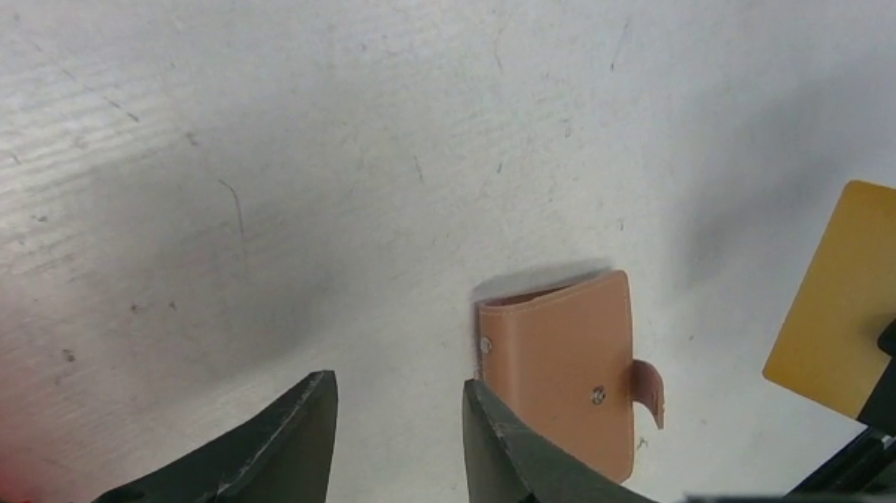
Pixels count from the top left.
Left of the end effector or right of it, where's the card holder at (x=557, y=357)? Answer in a sentence.

Pretty sure it's right.

What is the remaining forward travel for the fingers to reach the gold credit card at (x=828, y=357)? Tell me briefly.

Roughly 4.8 centimeters.

What distance along the pointing axis separates the jaws from the card holder at (x=557, y=357)? Tell me briefly.

About 6.3 centimeters.

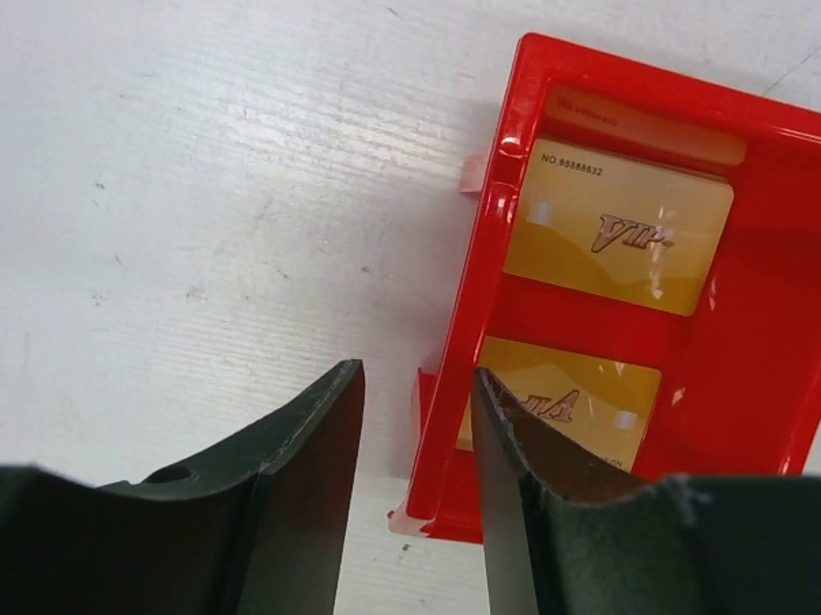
Left of the end effector or right of it, where's the red plastic bin at (x=754, y=363)? Answer in a sentence.

Pretty sure it's right.

What is the remaining forward travel for the fingers to reach the red plastic bin at (x=754, y=363)? Tell me briefly.

Roughly 2.6 centimeters.

What distance along the pointing axis separates the jaws from the gold card at (x=613, y=227)? Tell me briefly.

About 8.2 centimeters.

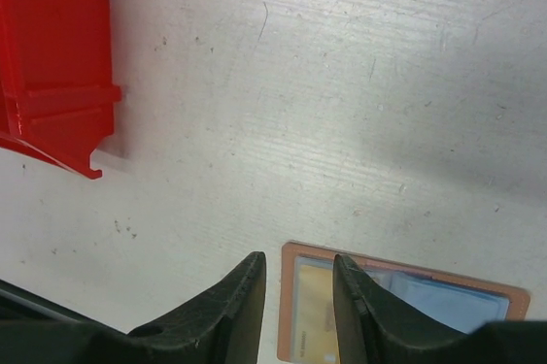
Left of the end effector or right of it, where's the red plastic bin at (x=58, y=95)? Answer in a sentence.

Pretty sure it's left.

What is the remaining forward travel for the fingers to reach the red plastic bin at (x=58, y=95)? Tell me briefly.

Roughly 10.9 centimeters.

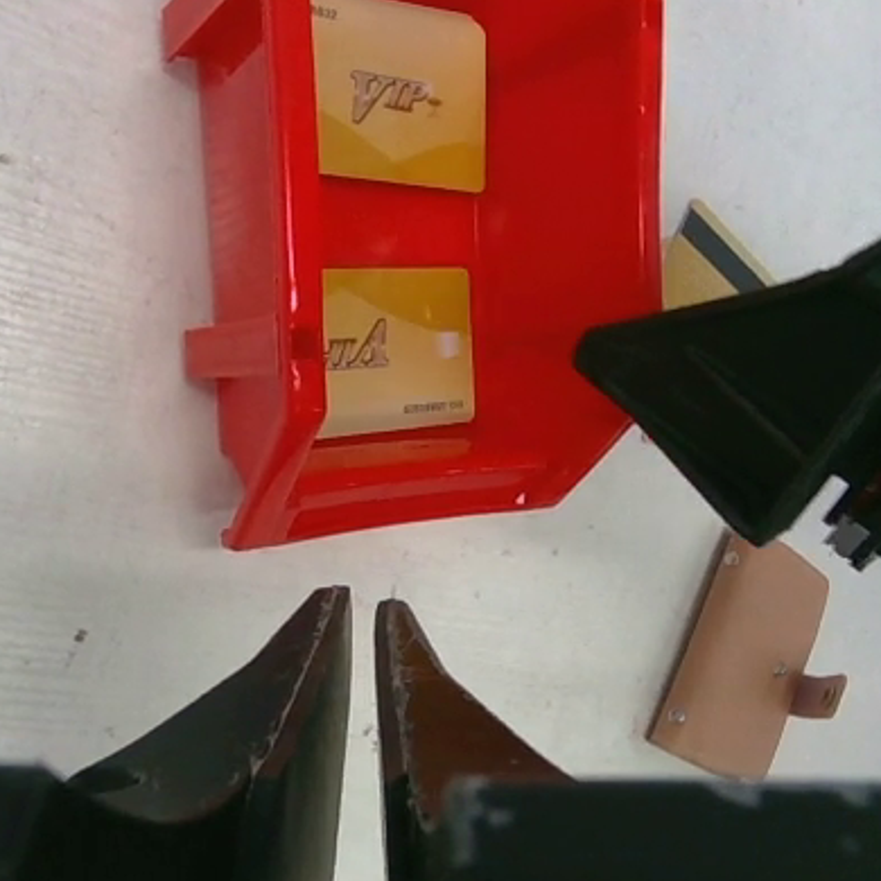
Left of the end effector or right of it, where's the red bin at (x=559, y=249)? Answer in a sentence.

Pretty sure it's right.

What is the remaining forward travel for the fingers to reach the brown holder at (x=739, y=683)? Tell me briefly.

Roughly 11.4 centimeters.

